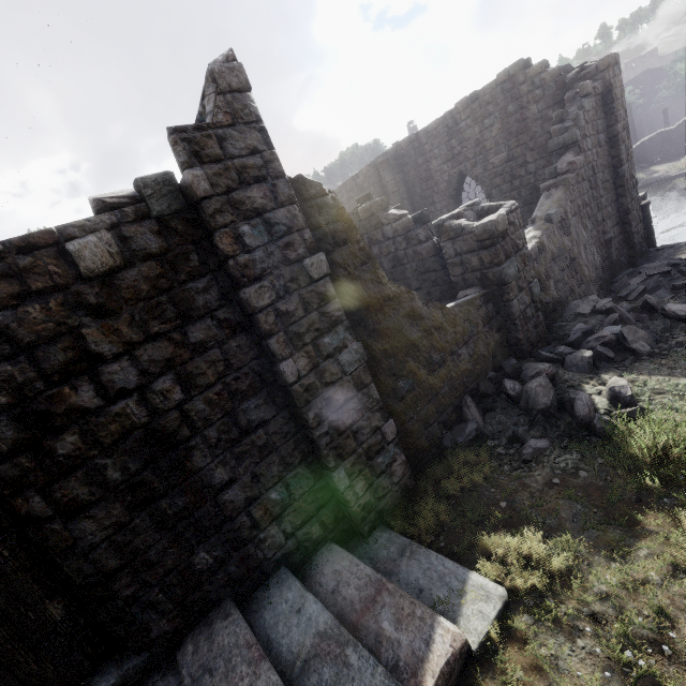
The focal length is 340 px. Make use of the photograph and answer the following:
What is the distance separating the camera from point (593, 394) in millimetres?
6383

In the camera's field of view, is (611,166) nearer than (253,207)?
No

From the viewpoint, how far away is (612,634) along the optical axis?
3.20 m

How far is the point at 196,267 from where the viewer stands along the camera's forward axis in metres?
4.24

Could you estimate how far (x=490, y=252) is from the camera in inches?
297

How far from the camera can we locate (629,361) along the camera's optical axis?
740cm

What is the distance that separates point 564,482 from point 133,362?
6065 mm

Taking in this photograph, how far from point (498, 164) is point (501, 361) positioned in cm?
1204

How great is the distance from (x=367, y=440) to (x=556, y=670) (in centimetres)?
310

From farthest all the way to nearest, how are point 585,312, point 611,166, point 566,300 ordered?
1. point 611,166
2. point 566,300
3. point 585,312

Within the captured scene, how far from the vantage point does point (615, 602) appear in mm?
3471

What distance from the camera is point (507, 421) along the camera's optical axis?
663 centimetres

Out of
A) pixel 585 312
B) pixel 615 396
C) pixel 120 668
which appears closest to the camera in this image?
pixel 120 668

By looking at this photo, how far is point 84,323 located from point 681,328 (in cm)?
1168

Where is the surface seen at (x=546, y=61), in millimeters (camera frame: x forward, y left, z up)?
(13016, -7708, 10677)

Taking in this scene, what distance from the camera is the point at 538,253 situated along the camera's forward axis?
9.24 meters

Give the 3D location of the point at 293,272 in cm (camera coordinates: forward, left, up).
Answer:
(467, 68, 96)

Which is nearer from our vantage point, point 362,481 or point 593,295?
point 362,481

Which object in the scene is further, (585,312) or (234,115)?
(585,312)

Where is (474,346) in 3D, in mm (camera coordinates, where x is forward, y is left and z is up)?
(7496, -2870, -82)

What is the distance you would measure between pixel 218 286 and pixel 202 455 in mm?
2117

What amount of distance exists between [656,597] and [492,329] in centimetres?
519

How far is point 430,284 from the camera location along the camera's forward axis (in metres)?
9.61
